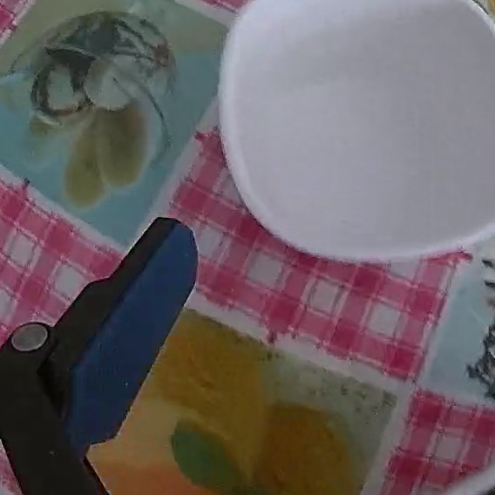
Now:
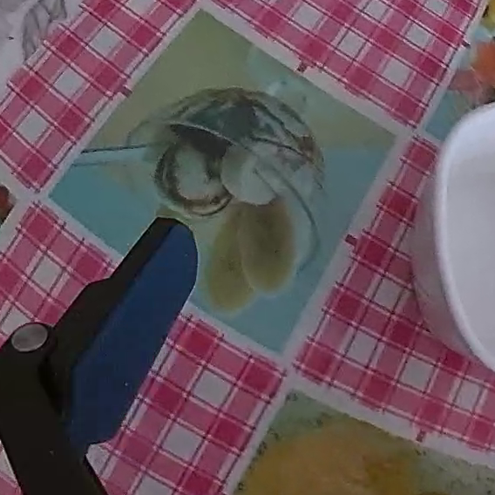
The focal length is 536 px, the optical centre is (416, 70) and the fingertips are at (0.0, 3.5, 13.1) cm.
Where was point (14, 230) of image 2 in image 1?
out of view
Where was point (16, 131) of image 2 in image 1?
out of view
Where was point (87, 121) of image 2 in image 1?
out of view
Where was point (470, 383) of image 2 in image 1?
[326, 282]
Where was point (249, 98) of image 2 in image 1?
[113, 18]
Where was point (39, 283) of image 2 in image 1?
out of view
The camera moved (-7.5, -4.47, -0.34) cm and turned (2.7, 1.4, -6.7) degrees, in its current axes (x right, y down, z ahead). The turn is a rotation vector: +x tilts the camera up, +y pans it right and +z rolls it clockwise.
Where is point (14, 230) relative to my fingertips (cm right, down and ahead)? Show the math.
In image 1: out of view, so can't triangulate
Depth by eye ≈ 16.2 cm
Right of the camera ≈ -16.0 cm
Down from the camera ≈ 6.4 cm
Offset = (right, down, depth) - fingertips = (-16.0, 6.4, 16.2) - (0.0, 3.5, 13.1) = (-16.0, 2.9, 3.1) cm
If I closed now, would that point be between the fingertips? no
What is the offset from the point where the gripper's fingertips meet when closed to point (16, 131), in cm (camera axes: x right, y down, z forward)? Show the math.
In image 1: out of view, so can't triangulate
Depth by eye ≈ 18.1 cm
Right of the camera ≈ -17.1 cm
Down from the camera ≈ 2.6 cm
Offset = (right, down, depth) - fingertips = (-17.1, 2.6, 18.1) - (0.0, 3.5, 13.1) = (-17.1, -0.9, 5.0) cm
If I closed now, would that point be between the fingertips? no
